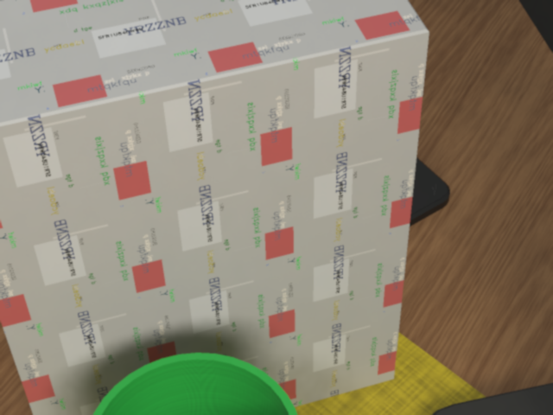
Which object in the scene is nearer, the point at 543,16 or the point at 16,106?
the point at 16,106

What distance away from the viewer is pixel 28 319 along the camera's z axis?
40.6 cm

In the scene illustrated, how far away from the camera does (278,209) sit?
15.94 inches

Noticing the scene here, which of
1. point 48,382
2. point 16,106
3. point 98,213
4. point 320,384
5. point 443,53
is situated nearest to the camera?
point 16,106

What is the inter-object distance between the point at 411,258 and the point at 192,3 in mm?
239

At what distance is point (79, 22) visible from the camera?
371mm

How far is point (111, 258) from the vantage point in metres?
0.40

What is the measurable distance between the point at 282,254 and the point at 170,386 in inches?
2.65

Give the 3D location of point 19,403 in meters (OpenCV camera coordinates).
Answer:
(-0.122, 0.093, 0.515)

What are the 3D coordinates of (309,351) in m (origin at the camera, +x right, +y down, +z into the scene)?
(0.015, 0.064, 0.478)

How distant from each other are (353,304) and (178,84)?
0.509ft

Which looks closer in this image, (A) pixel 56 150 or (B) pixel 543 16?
(A) pixel 56 150

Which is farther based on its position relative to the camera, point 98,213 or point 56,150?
point 98,213

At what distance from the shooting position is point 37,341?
0.42 meters

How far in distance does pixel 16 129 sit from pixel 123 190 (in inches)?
1.89

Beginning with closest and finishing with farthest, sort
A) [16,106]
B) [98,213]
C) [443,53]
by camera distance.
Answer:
[16,106] → [98,213] → [443,53]

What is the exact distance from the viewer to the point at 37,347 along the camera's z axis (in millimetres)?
419

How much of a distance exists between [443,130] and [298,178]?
0.850 ft

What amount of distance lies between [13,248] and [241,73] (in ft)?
0.34

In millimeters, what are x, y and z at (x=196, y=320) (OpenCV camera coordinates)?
(-32, 46, 437)

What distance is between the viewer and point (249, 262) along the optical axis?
42.2 centimetres

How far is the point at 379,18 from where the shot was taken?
1.210 feet

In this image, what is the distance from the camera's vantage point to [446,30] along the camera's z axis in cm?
70.0
